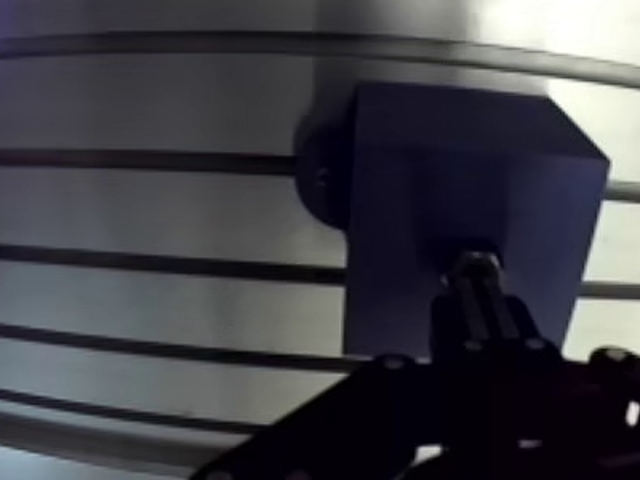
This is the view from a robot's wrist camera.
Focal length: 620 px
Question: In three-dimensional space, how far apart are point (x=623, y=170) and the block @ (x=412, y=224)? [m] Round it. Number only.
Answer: 0.12

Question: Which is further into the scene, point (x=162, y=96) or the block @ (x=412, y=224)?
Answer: point (x=162, y=96)

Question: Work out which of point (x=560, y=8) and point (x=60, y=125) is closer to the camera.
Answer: point (x=560, y=8)

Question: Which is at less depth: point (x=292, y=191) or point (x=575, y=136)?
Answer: point (x=575, y=136)

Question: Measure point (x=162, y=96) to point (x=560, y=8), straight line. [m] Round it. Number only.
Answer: 0.16

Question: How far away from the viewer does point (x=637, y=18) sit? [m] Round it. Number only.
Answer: 0.20

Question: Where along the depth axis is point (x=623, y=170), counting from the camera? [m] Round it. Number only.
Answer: 0.23

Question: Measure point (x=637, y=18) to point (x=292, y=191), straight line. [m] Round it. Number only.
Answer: 0.16

